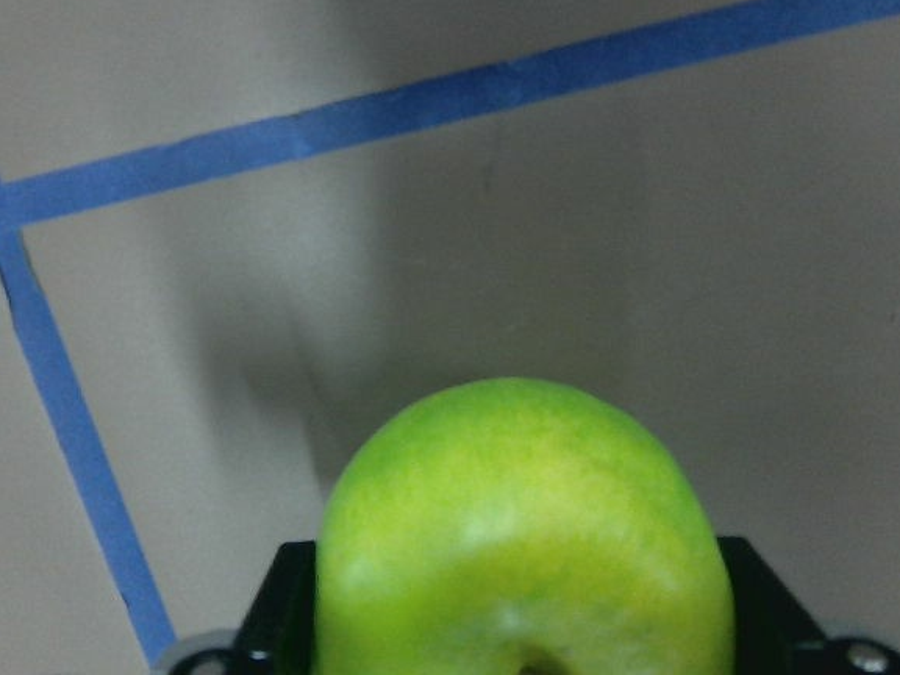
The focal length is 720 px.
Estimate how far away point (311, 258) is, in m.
0.165
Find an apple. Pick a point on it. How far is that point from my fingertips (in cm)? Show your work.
Where the fingertips would meet: pixel (508, 562), depth ≈ 16.0 cm
Apple: pixel (513, 530), depth ≈ 12.2 cm
Forward = object depth - fingertip depth = 12.2 - 16.0 = -3.8 cm
Right of the fingertips ≈ -0.2 cm
Down from the fingertips ≈ -1.9 cm
Total distance = √(forward² + right² + down²) = √((-3.8)² + (-0.2)² + (-1.9)²) = 4.3 cm
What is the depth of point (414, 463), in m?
0.132
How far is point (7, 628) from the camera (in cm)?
18.7
